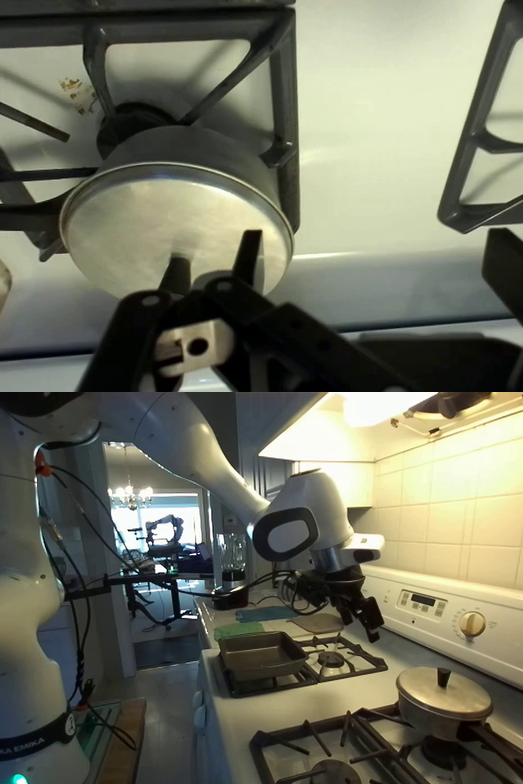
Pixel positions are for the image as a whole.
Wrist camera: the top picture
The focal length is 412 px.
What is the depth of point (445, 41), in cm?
29.7
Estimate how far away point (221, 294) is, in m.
0.11
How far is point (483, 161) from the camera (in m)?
0.38
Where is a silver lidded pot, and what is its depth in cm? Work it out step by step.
Location: (161, 222)
Endpoints: (60, 214), (281, 208)
Size in pixels = sqrt((281 - 60)^2 + (214 - 208)^2) = 221 px
Physical size: about 14.6 cm
Depth = focal length * physical size / size in pixels = 412 * 14.6 / 221 = 27.2 cm
